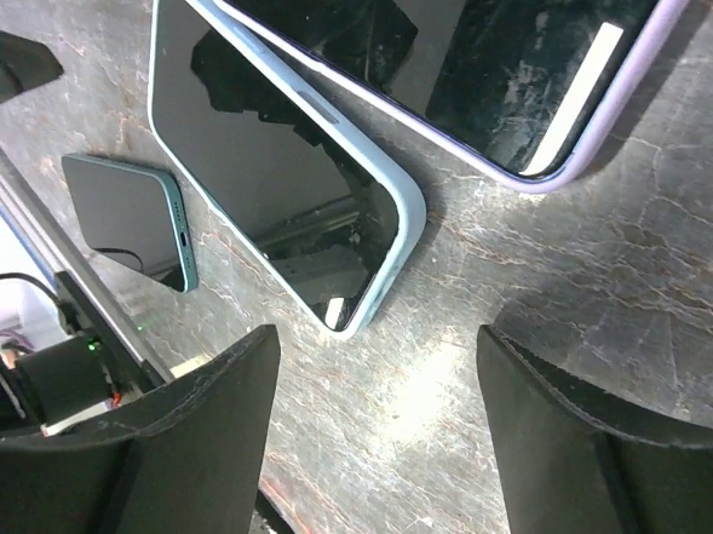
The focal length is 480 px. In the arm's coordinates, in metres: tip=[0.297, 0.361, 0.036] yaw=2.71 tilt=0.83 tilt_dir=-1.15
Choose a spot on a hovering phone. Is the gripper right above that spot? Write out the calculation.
Hovering phone: at (515, 72)
Going straight down, the gripper lands at: (424, 310)
Error right in the picture ≈ 0.034 m
Error up in the picture ≈ 0.076 m
Picture right, in the arm's axes = (cos(yaw), sin(yaw)) = (cos(2.71), sin(2.71)) = (-0.908, 0.418)
Picture up, in the arm's axes = (-sin(yaw), cos(yaw)) = (-0.418, -0.908)
Move = error right × picture right + error up × picture up = 0.034 × (-0.908, 0.418) + 0.076 × (-0.418, -0.908) = (-0.063, -0.055) m
Target = tip + move = (0.297, 0.361) + (-0.063, -0.055) = (0.234, 0.306) m
Distance to move = √((-0.063)² + (-0.055)²) = 0.084 m
Lined up (within 0.02 m)? 0.084 ≥ 0.02, so no
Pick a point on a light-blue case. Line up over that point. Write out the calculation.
Light-blue case: at (407, 196)
Going straight down, the gripper lands at: (424, 310)
Error right in the picture ≈ 0.000 m
Error up in the picture ≈ 0.042 m
Picture right, in the arm's axes = (cos(yaw), sin(yaw)) = (cos(2.71), sin(2.71)) = (-0.908, 0.418)
Picture up, in the arm's axes = (-sin(yaw), cos(yaw)) = (-0.418, -0.908)
Move = error right × picture right + error up × picture up = 0.000 × (-0.908, 0.418) + 0.042 × (-0.418, -0.908) = (-0.018, -0.038) m
Target = tip + move = (0.297, 0.361) + (-0.018, -0.038) = (0.279, 0.323) m
Distance to move = √((-0.018)² + (-0.038)²) = 0.042 m
Lined up to begin with (within 0.02 m)? 0.042 ≥ 0.02, so no
